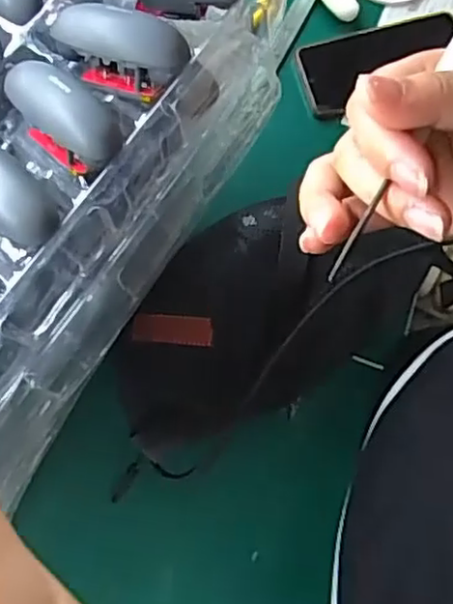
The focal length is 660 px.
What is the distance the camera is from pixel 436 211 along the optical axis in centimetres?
23.5

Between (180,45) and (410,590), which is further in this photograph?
(410,590)

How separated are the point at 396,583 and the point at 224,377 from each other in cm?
21.5

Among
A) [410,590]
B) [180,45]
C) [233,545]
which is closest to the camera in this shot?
[180,45]

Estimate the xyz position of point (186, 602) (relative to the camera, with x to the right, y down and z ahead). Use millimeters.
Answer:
(-37, 234, 585)

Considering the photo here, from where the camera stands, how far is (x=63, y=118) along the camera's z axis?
10.21 inches

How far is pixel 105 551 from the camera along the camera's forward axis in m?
0.58

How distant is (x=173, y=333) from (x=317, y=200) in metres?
0.30

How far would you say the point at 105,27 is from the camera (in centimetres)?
26.8

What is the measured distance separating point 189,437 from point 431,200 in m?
0.34

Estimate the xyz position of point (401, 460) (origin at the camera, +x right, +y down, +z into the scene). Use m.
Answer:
(0.099, 0.088, 0.433)

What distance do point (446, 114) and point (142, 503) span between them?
0.46m

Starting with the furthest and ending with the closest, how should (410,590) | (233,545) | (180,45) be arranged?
1. (233,545)
2. (410,590)
3. (180,45)

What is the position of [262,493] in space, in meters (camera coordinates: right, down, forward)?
(0.026, 0.158, 0.619)

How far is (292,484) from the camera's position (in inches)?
24.48

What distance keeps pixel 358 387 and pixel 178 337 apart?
0.18 m

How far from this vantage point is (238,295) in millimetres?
589

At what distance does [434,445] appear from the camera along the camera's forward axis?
0.40 meters

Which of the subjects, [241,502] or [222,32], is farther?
[241,502]

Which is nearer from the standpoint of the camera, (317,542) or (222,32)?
(222,32)

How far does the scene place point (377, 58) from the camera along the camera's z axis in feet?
2.16

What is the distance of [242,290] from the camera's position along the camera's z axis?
590mm

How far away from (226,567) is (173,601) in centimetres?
5.0
